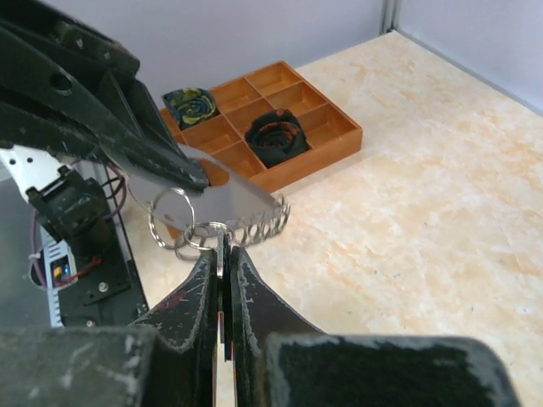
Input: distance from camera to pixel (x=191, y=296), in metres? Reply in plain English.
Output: It's 0.09m away.
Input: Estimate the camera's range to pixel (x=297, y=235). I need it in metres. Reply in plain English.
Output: It's about 0.57m away.
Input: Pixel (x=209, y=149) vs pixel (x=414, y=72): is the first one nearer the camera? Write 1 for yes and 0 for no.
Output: 1
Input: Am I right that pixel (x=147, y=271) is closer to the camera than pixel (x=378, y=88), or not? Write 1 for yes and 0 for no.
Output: 1
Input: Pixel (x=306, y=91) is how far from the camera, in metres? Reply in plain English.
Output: Looks like 0.73m.
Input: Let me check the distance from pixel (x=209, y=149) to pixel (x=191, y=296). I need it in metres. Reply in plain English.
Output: About 0.60m.
